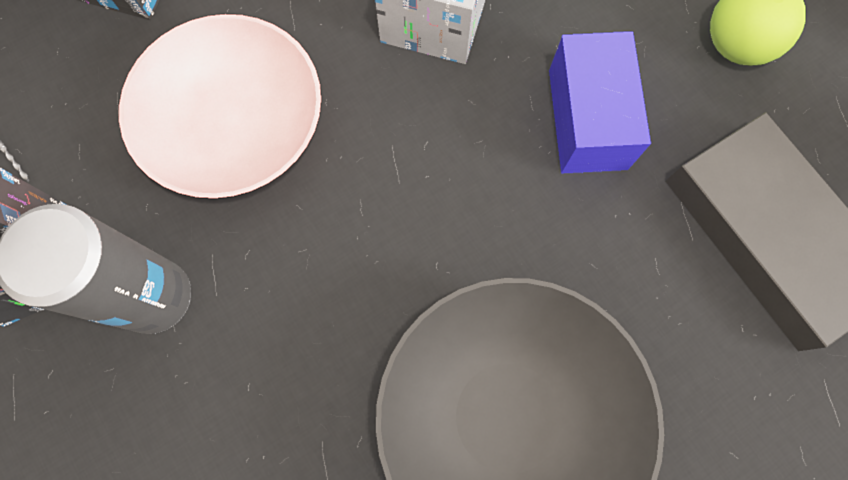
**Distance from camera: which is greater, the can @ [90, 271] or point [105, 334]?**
Point [105, 334]

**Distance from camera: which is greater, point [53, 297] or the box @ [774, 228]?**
The box @ [774, 228]

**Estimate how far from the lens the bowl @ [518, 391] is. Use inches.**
Approximately 16.5 inches

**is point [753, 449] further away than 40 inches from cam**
No

